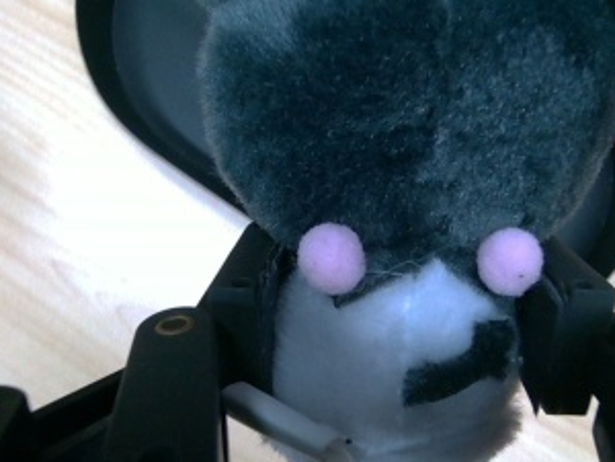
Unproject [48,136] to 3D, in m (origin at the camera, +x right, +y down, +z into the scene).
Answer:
(-0.146, -0.054, 0.269)

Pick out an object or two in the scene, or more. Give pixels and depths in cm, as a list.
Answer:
- black oval tray (109, 68): 24.9 cm
- grey-and-white plush toy (413, 171): 6.9 cm

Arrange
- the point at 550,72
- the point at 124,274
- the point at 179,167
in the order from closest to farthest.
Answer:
the point at 550,72 < the point at 179,167 < the point at 124,274

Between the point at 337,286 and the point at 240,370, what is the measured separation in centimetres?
2.4

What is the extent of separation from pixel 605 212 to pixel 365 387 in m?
0.207

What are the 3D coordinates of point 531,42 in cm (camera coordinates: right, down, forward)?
(3.2, -2.7, 6.0)

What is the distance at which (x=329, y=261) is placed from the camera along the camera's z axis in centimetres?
7.2

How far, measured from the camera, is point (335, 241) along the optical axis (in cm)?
7.2

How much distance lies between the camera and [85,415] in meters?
0.070

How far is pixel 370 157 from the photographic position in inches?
2.74

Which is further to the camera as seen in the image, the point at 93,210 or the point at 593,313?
the point at 93,210

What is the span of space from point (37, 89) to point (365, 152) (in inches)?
10.38

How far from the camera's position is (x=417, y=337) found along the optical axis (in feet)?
0.250

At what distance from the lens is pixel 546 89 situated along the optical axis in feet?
0.205

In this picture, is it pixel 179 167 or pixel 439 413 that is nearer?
pixel 439 413

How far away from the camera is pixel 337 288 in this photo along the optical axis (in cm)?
7.4

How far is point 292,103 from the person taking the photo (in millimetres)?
69

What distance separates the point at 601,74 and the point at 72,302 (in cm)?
28.5
